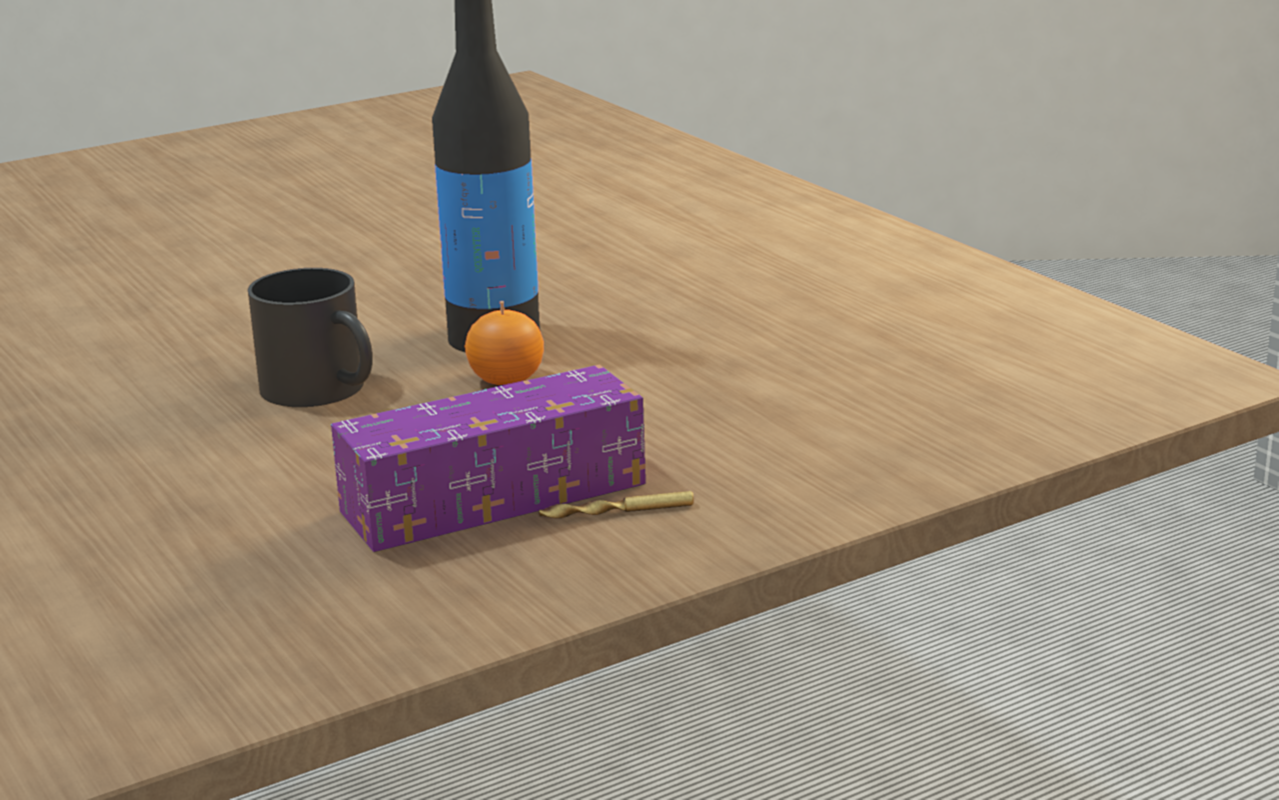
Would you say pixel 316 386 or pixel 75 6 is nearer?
pixel 316 386

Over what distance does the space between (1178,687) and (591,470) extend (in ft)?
5.75

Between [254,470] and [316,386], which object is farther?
[316,386]

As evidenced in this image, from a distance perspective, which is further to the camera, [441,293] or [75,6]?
[75,6]

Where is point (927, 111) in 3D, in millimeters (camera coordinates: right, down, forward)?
(650, -650, 4350)

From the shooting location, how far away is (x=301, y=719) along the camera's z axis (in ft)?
3.50

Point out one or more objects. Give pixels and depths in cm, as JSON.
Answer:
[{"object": "mug", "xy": [308, 337], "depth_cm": 143.9}]

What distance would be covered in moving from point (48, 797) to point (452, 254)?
2.067ft

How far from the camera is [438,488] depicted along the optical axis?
124.8cm

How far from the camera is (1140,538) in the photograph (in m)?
3.23

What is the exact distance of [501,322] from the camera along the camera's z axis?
1463 millimetres

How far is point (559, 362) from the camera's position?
1528 millimetres

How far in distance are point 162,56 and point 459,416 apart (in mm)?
3296

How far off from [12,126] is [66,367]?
307.6cm

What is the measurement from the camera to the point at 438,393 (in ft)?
4.85

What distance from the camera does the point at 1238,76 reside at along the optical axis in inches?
169.49

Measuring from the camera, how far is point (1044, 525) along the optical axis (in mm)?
3278

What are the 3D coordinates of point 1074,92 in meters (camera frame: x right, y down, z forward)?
(0.975, -0.689, 4.327)
